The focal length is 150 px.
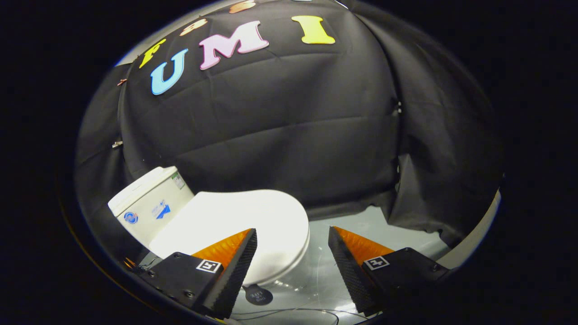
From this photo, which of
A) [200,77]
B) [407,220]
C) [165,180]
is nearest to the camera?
[165,180]

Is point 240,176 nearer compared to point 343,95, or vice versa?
point 343,95

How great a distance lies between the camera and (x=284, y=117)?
62.2cm

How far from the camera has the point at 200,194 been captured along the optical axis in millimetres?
483

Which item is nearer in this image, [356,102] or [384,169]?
[356,102]

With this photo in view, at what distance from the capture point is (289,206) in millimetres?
390

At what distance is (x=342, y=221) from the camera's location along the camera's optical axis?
791 millimetres

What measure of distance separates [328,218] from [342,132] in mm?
570

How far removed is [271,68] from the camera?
0.509m

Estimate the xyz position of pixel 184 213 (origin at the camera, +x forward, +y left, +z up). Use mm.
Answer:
(394, 375, -180)

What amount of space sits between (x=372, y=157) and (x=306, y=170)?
1.224 ft

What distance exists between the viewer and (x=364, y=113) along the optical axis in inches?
23.94

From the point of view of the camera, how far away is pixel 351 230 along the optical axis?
2.336ft

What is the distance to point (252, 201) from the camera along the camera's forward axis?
1.460 ft

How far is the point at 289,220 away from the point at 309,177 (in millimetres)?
445

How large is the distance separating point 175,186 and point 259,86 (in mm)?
600

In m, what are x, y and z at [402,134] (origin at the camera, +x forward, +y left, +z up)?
(0.635, -0.610, 0.216)

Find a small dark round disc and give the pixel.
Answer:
(258, 295)
